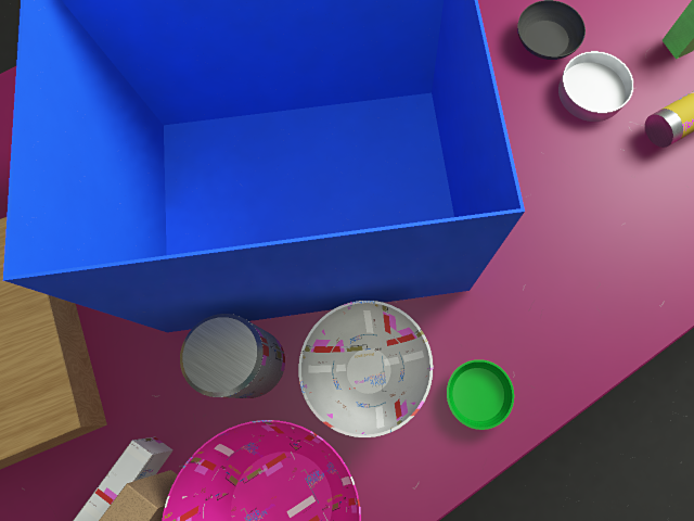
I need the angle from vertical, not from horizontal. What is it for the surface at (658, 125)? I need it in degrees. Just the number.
0
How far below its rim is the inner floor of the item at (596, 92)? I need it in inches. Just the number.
0.7
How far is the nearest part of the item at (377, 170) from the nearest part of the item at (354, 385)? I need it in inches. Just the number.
0.3
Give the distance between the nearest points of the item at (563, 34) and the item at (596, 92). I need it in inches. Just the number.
0.3
